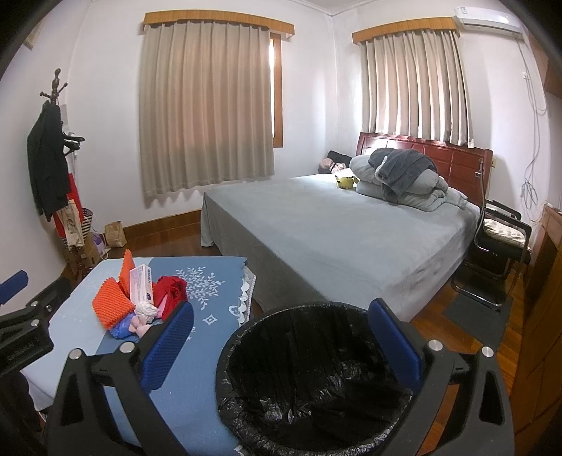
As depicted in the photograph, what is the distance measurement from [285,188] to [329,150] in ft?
5.65

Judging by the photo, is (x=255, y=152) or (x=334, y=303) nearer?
(x=334, y=303)

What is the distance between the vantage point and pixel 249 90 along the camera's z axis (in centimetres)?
200.1

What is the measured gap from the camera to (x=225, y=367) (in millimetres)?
292

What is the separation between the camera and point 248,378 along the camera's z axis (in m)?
0.35

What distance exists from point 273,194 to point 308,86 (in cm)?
208.3

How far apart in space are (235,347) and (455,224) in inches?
54.24

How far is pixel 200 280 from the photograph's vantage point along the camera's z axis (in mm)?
545

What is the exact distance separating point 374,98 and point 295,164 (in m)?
1.43

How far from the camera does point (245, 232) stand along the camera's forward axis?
107.9 cm

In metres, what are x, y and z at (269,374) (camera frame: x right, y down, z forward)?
(-0.026, 0.288, 0.391)

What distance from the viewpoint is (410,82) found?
1632 millimetres

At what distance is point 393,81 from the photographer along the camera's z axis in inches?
71.87

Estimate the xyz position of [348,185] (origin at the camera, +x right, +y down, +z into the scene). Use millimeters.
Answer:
(581, -466, 1801)

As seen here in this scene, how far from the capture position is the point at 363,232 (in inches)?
35.57

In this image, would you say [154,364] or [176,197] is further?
[176,197]

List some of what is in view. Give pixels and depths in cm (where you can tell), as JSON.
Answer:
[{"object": "black liner", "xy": [309, 382], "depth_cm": 38.9}, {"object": "black chair", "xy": [498, 242]}]
